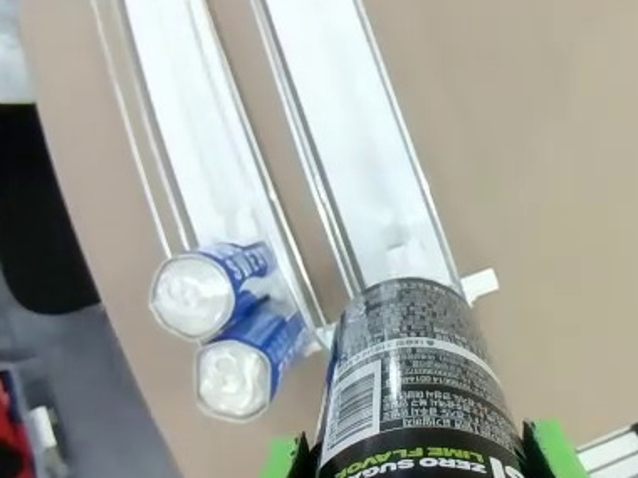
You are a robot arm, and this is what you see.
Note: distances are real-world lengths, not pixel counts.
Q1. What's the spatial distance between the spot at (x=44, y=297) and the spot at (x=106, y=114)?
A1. approx 69.0 centimetres

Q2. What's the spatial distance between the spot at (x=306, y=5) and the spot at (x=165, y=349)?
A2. approx 30.5 centimetres

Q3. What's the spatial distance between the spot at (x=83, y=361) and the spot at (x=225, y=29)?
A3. approx 124.9 centimetres

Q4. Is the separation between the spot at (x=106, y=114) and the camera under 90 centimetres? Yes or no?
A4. yes

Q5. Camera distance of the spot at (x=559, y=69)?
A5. 44.6 centimetres from the camera.

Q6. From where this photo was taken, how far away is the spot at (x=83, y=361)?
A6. It's about 149.4 centimetres away.

